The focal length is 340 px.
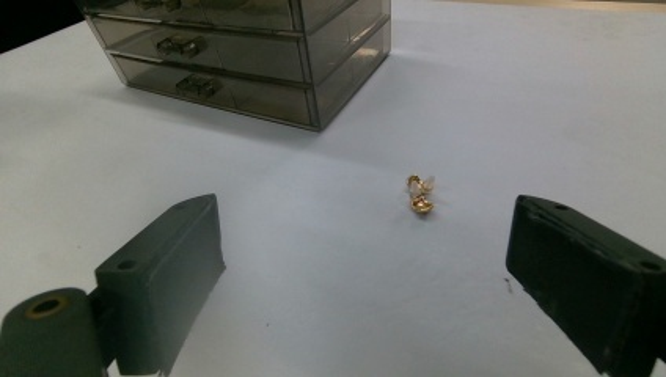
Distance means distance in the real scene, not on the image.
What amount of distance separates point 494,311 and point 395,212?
68 mm

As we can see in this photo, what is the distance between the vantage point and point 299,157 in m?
0.230

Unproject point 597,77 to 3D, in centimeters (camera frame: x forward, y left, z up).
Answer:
(25.2, -19.8, 8.2)

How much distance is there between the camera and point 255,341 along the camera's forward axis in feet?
0.485

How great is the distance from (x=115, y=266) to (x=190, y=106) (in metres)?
0.263

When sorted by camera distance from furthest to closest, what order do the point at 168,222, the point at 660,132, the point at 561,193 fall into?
1. the point at 660,132
2. the point at 561,193
3. the point at 168,222

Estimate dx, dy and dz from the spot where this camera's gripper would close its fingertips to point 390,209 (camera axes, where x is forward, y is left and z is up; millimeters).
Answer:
(77, -23, -5)

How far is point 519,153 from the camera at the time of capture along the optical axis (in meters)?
0.208

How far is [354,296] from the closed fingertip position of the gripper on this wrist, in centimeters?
6.2

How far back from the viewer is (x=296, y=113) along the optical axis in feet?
0.798

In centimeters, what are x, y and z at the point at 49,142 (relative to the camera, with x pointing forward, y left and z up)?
(28.5, 23.8, 3.9)

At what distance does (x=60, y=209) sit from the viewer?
224mm

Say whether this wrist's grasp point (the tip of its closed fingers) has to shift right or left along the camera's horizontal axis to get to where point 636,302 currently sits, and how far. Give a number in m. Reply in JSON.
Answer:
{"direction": "right", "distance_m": 0.045}

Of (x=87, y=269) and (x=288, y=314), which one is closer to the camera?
(x=288, y=314)

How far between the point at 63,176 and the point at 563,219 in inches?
11.96

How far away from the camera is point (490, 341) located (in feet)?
0.447

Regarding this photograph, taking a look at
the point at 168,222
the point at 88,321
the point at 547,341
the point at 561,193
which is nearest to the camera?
the point at 88,321

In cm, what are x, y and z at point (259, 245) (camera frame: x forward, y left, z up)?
(18.3, 3.9, -3.1)

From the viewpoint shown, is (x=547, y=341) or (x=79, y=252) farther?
(x=79, y=252)

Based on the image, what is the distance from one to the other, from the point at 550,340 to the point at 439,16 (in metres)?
0.337

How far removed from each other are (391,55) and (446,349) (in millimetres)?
258

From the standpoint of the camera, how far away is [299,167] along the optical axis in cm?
22.4

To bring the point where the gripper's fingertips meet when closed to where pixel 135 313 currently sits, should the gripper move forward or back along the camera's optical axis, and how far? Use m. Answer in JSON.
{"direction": "back", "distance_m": 0.051}

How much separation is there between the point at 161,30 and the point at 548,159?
284mm

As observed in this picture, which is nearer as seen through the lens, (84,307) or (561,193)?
(84,307)

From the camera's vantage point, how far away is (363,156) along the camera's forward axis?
0.732 ft

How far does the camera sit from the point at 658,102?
224mm
